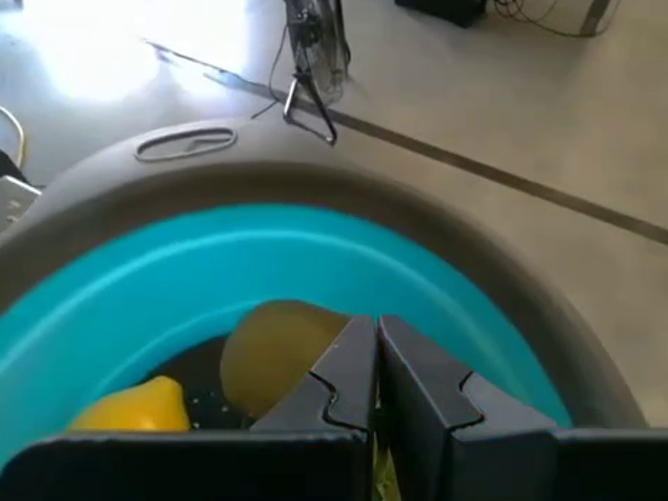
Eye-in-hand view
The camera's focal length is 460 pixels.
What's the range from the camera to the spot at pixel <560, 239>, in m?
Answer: 1.51
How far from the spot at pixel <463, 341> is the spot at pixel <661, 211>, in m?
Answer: 1.84
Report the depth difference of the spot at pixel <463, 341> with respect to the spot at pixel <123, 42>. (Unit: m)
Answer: -2.01
